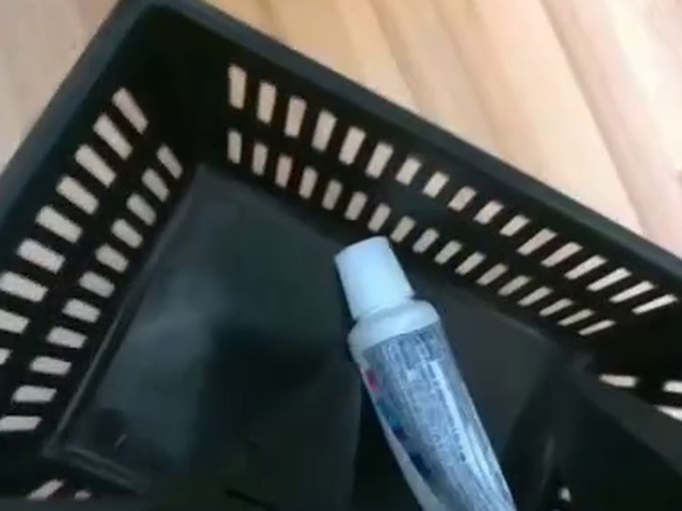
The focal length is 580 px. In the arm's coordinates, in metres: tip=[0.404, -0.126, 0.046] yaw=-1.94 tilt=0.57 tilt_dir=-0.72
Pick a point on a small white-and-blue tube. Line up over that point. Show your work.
Small white-and-blue tube: at (427, 407)
Where the gripper would land: (428, 385)
Error right in the picture ≈ -0.001 m
Error up in the picture ≈ -0.006 m
Picture right, in the arm's axes = (cos(yaw), sin(yaw)) = (cos(-1.94), sin(-1.94)) = (-0.361, -0.933)
Picture up, in the arm's axes = (-sin(yaw), cos(yaw)) = (0.933, -0.361)
Move = error right × picture right + error up × picture up = -0.001 × (-0.361, -0.933) + (-0.006) × (0.933, -0.361) = (-0.005, 0.003) m
Goal = tip + move = (0.404, -0.126) + (-0.005, 0.003) = (0.399, -0.123) m
Length of the move = √((-0.005)² + 0.003²) = 0.006 m
Lined up before moving (within 0.02 m)? 0.006 < 0.02, so yes
